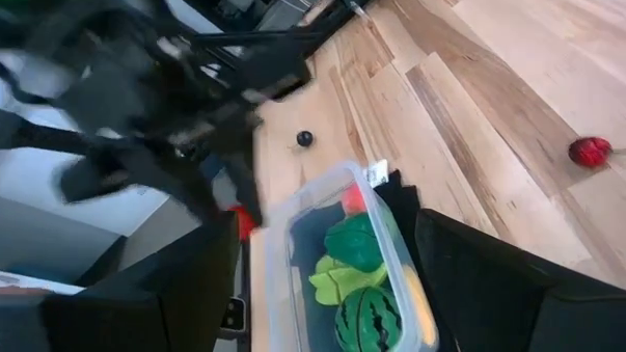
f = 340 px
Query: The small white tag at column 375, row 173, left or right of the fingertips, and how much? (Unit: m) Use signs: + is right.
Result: 0.073
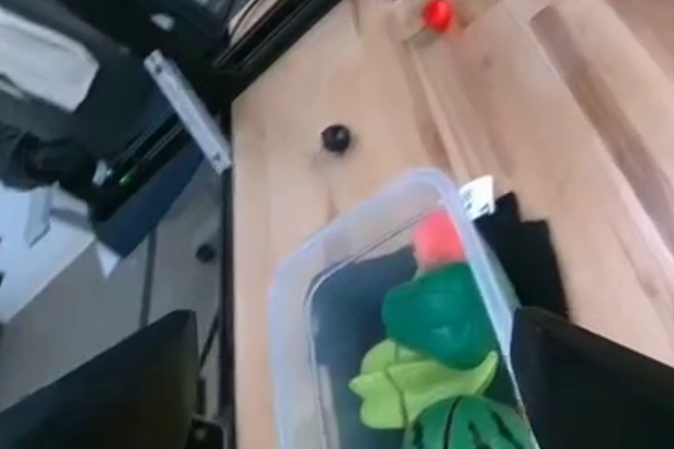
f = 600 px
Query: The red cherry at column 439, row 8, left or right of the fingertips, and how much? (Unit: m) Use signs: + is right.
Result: 0.090
